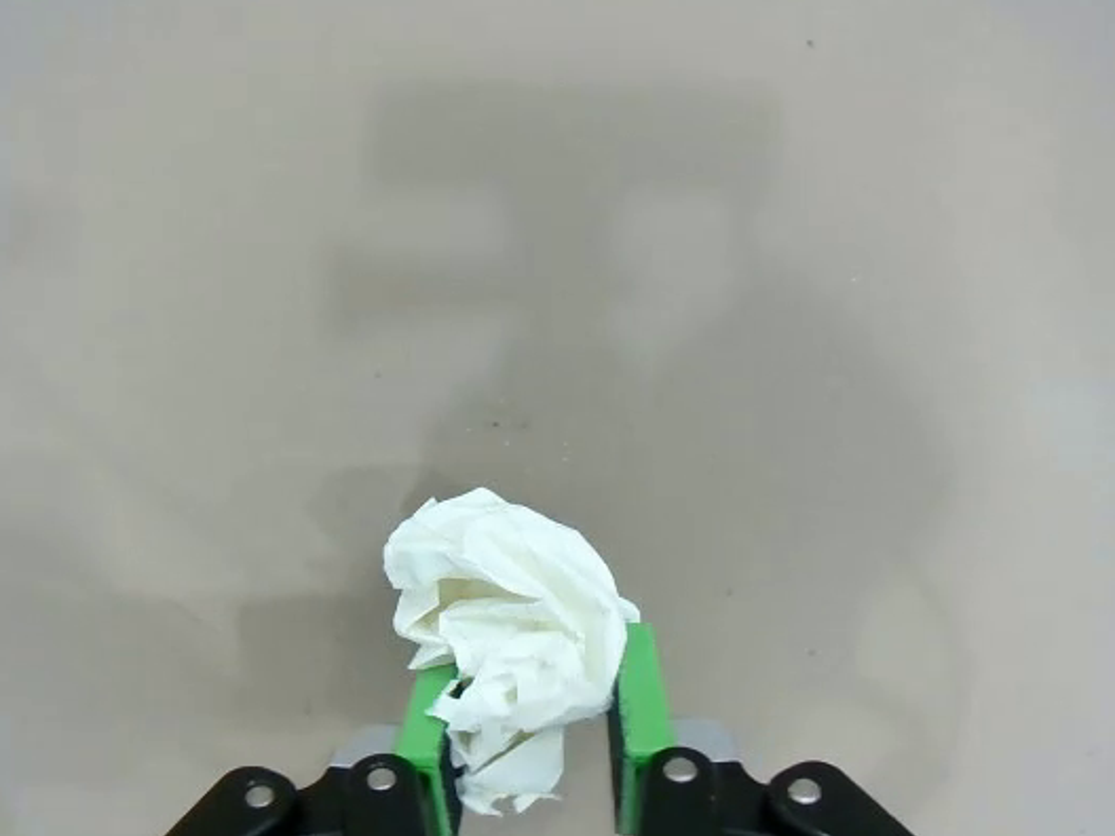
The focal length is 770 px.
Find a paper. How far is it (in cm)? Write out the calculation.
Pixel: (512, 598)
Endpoints: (468, 495), (563, 739)
Size in pixels = sqrt((563 - 468)^2 + (739 - 495)^2) = 262 px
True size ≈ 4.5 cm
Distance = focal length * true size / size in pixels = 770 * 4.5 / 262 = 13.2 cm
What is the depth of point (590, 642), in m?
0.126
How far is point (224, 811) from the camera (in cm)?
8.9
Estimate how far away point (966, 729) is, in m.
0.172
